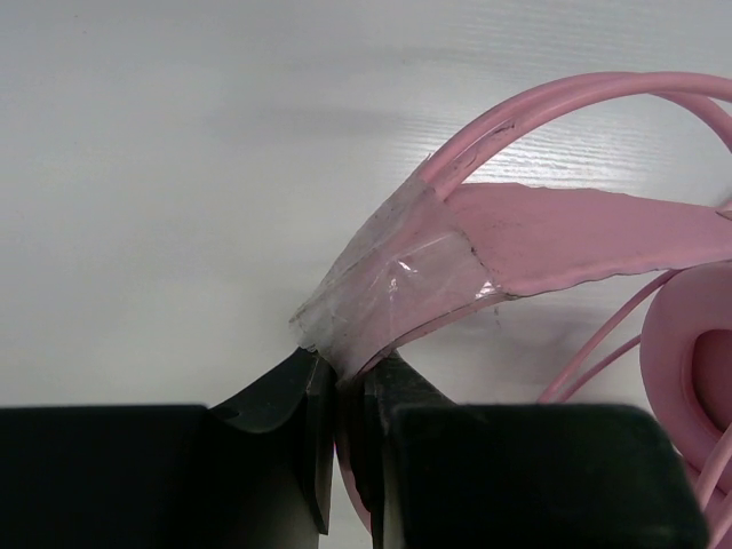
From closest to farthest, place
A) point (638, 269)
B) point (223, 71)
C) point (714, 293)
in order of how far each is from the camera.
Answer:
point (638, 269) → point (714, 293) → point (223, 71)

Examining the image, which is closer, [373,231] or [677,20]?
[373,231]

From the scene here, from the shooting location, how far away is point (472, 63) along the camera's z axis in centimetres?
27.6

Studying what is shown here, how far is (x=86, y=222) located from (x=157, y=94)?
0.297ft

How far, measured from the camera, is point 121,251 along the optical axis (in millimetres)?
275

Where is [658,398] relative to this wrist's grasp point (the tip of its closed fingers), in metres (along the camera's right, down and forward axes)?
(0.130, 0.034, 0.040)

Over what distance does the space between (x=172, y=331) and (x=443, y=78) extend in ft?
0.753

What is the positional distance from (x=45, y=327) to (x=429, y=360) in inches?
9.44

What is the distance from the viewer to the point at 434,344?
0.912ft

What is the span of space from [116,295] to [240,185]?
0.338 ft

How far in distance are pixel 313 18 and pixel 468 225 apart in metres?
0.225

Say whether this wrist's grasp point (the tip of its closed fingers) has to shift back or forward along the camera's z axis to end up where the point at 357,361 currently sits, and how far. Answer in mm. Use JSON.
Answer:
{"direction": "back", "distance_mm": 40}

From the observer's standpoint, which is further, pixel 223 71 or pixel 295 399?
pixel 223 71

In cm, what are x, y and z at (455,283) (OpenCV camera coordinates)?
(2.1, 0.0, 10.6)

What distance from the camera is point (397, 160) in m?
0.276

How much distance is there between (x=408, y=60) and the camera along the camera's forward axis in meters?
0.275

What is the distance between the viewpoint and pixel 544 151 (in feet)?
0.909

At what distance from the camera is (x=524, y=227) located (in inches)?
4.55

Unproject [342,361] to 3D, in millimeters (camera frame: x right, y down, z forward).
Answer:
(-7, 20, 113)

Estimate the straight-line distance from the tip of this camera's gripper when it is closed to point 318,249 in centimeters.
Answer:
13.4

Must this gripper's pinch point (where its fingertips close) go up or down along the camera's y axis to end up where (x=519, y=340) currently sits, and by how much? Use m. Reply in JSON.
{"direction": "down", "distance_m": 0.021}

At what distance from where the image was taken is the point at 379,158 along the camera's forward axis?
27.6cm

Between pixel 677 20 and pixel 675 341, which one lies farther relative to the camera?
pixel 677 20

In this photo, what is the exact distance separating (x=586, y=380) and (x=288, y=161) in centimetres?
23.0

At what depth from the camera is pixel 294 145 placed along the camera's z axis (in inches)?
10.84

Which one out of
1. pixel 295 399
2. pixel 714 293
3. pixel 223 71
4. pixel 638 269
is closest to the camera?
pixel 295 399

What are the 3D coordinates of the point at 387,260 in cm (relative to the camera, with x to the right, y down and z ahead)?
(0.4, -0.5, 11.1)
